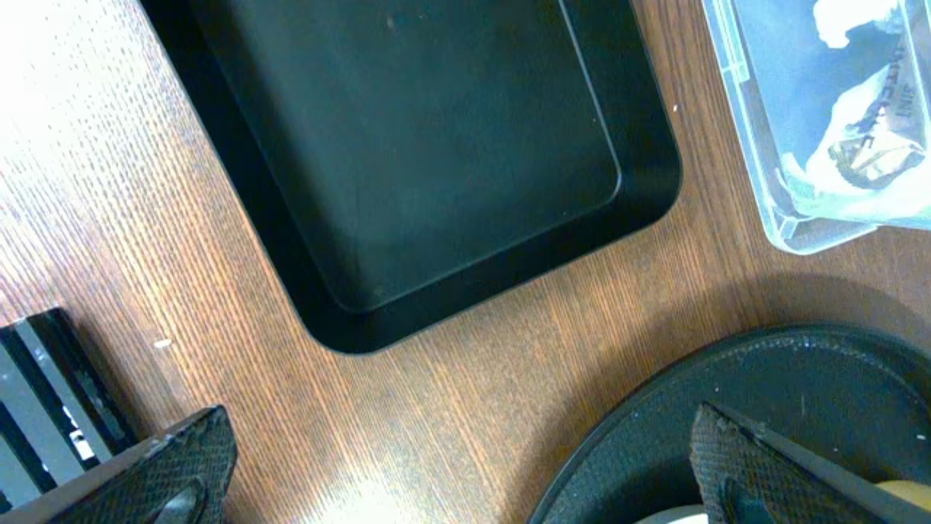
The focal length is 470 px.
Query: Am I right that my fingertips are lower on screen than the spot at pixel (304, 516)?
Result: No.
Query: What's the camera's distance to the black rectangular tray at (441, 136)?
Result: I'd estimate 9.4 inches.
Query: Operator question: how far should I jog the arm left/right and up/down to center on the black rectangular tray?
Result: The offset is 0.5 inches to the left and 1.0 inches up.
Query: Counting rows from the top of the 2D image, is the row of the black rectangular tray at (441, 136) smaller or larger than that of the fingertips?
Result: The row number is smaller for the black rectangular tray at (441, 136).
